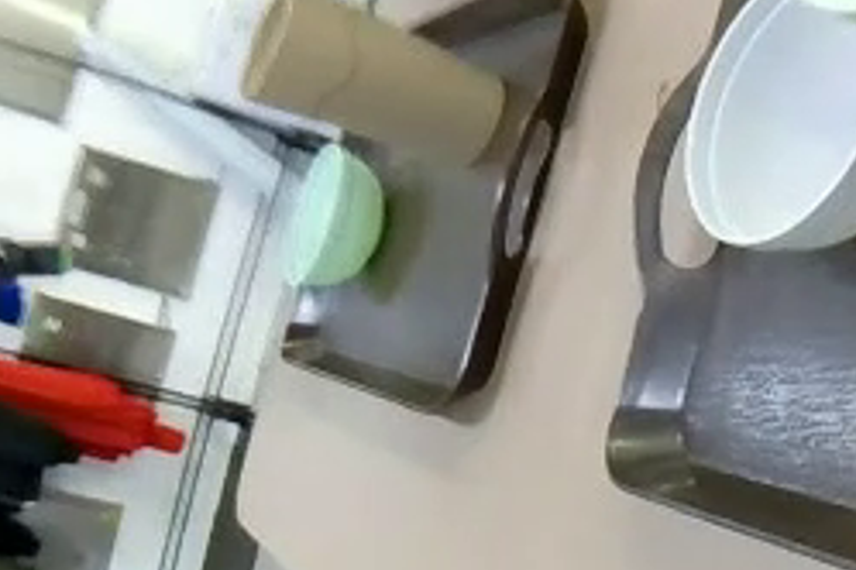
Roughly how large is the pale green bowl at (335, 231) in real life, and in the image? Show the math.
Real span ≈ 9.7 cm
Edge pixels: (317, 283), (359, 160)
Span in the image = √((359 − 317)² + (283 − 160)²) = 130 px
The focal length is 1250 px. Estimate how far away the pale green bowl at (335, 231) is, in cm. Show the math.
Distance = focal length × real span ÷ span in the image = 1250 × 9.7 ÷ 130 = 93.3 cm
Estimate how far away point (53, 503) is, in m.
4.223
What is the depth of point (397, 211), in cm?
92.1
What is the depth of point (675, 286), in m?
0.542
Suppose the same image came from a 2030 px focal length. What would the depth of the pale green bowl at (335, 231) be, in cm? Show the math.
Distance = focal length × real span ÷ span in the image = 2030 × 9.7 ÷ 130 = 151.5 cm
